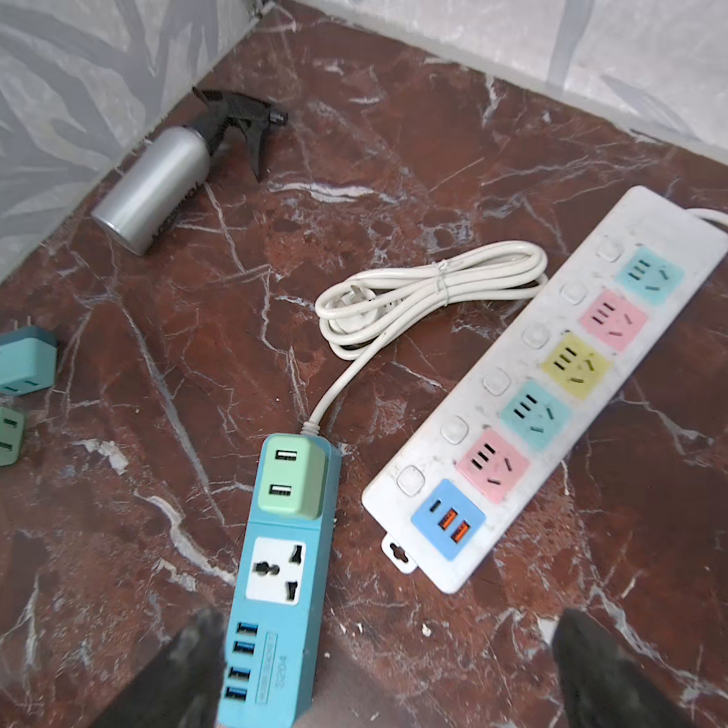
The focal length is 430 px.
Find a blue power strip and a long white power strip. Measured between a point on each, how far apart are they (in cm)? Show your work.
Blue power strip: pixel (287, 544), depth ≈ 27.2 cm
Long white power strip: pixel (449, 493), depth ≈ 27.1 cm
Gap across the image ≈ 10.6 cm
Depth gap = 27.2 - 27.1 = 0.1 cm
Total distance = sqrt(gap across the image^2 + depth gap^2) = sqrt(10.6^2 + 0.1^2) = 10.6 cm
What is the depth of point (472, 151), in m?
0.398
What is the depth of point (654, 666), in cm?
25.3
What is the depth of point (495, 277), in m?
0.321
